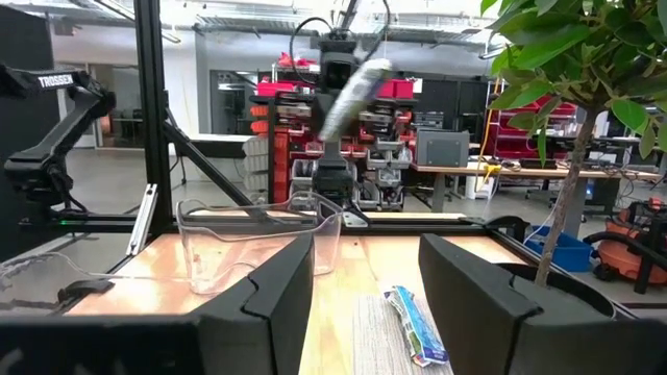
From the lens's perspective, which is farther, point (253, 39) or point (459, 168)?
point (253, 39)

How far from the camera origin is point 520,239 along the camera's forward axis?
842mm

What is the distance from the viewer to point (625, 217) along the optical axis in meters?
2.363

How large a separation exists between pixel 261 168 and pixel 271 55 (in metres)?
2.356

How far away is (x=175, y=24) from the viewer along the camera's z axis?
4464mm

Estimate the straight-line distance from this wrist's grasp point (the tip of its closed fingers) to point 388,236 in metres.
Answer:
0.697

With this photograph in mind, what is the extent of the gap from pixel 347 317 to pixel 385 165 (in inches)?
80.75

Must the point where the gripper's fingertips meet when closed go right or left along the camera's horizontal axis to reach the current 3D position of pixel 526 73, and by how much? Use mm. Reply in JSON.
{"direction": "right", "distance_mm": 145}

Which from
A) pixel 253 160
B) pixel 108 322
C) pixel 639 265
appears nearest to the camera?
pixel 108 322

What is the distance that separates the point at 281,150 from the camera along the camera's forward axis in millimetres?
2885

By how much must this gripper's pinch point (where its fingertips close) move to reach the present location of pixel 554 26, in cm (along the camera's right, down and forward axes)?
(14.1, -13.0, 12.0)

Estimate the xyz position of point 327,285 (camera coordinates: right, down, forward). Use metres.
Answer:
(-0.012, 0.154, 0.534)

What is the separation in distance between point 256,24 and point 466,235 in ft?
15.447

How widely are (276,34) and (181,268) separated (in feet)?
15.581

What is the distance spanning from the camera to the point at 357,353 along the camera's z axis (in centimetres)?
37.9

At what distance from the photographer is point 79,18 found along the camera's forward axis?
13.846 ft

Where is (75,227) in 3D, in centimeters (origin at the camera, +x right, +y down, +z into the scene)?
(-54.7, 8.2, 70.1)

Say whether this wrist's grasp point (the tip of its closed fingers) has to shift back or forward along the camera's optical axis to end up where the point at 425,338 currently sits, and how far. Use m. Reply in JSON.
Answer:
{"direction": "forward", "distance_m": 0.278}

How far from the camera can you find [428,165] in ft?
7.756

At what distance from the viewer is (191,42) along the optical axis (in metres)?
4.526

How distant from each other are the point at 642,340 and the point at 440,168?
2384mm

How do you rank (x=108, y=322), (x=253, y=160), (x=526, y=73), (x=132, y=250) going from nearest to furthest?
(x=108, y=322) < (x=526, y=73) < (x=132, y=250) < (x=253, y=160)

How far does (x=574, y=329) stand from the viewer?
0.154 ft

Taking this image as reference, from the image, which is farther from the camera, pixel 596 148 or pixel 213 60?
pixel 213 60

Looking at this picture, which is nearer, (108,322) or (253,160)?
(108,322)

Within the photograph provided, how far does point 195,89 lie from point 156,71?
439.3 centimetres

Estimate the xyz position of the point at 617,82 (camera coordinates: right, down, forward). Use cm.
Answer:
(20.7, -7.8, 24.4)
